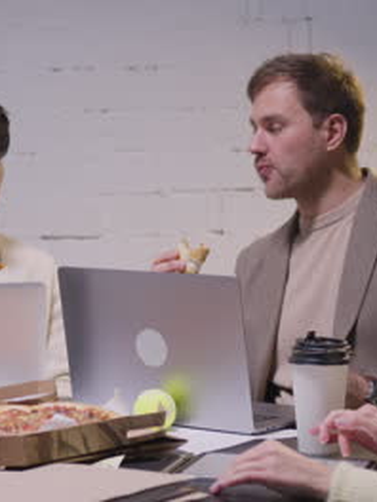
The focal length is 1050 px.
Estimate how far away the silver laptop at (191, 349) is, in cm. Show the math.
Edges: (73, 396), (292, 409)
Actual span ≈ 36.5 cm
Apparent span = √((292 − 73)² + (409 − 396)²) = 219 px
Distance = focal length × actual span ÷ apparent span = 1050 × 36.5 ÷ 219 = 175.0 cm
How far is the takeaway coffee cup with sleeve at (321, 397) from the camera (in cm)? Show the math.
Edges: (322, 336), (309, 455)
Actual span ≈ 18.0 cm
Apparent span = √((322 − 309)² + (455 − 336)²) = 120 px
Distance = focal length × actual span ÷ apparent span = 1050 × 18.0 ÷ 120 = 157.5 cm
